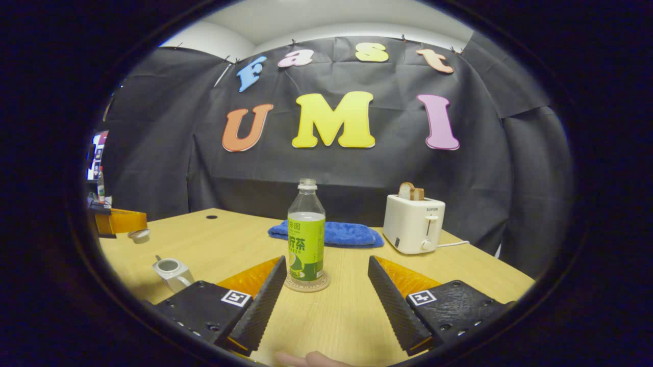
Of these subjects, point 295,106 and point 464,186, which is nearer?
point 464,186

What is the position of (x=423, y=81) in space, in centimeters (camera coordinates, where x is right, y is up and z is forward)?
(49.1, 62.1, 54.7)

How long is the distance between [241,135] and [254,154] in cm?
19.8

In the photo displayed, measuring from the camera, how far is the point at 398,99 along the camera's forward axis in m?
0.594

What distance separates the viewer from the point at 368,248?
43.7 centimetres

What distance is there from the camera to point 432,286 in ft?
0.245

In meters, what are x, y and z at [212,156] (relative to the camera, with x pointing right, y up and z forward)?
(-0.739, 0.227, 0.840)

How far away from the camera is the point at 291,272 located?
0.818 ft

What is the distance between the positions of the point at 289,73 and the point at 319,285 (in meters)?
1.153

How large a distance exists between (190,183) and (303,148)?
900 millimetres

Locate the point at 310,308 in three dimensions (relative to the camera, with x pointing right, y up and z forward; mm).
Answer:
(-27, -215, 187)

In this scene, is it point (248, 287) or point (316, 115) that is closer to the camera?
point (248, 287)

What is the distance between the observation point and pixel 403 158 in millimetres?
581

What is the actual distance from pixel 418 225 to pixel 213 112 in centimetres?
140.2

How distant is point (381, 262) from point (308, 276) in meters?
0.167

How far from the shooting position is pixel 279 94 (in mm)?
764

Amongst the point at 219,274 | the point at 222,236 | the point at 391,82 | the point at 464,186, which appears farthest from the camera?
the point at 391,82

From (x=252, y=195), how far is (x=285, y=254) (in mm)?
487

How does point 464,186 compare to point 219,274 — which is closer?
point 219,274

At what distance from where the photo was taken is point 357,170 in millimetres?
633

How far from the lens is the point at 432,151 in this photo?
1.756ft

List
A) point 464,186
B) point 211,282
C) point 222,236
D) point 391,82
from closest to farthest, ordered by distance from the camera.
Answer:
1. point 211,282
2. point 222,236
3. point 464,186
4. point 391,82

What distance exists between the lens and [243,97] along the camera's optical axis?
83.0cm
